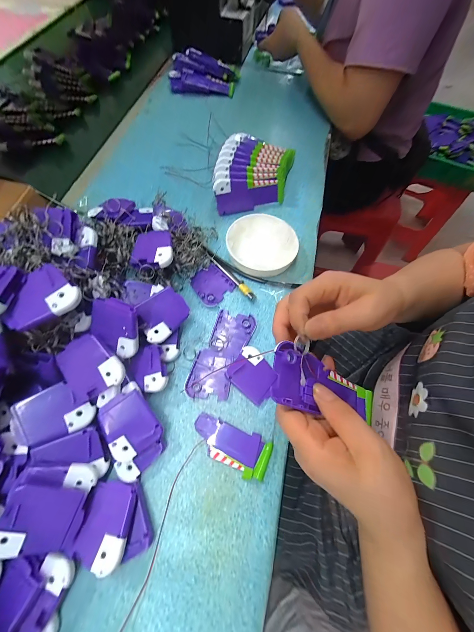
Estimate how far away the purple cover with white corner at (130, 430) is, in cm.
24.8
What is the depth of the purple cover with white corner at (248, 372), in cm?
29.7
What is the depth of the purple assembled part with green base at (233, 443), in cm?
26.6
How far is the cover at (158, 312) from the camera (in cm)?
29.2
